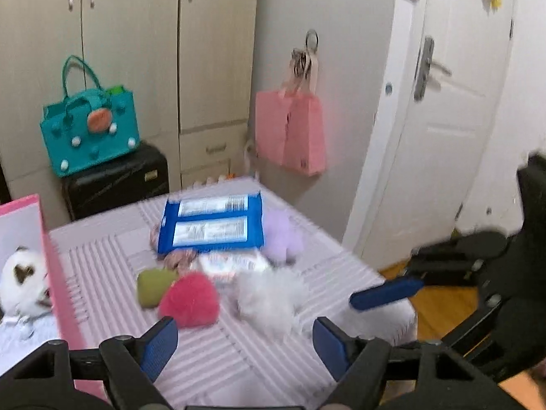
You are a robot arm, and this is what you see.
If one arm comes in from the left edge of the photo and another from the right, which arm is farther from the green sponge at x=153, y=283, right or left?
Right.
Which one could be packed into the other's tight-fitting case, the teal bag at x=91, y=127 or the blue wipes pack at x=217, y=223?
The blue wipes pack.
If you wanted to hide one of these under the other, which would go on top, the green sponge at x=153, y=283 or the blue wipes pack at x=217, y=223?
The blue wipes pack.
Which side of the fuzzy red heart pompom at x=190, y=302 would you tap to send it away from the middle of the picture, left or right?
Right.
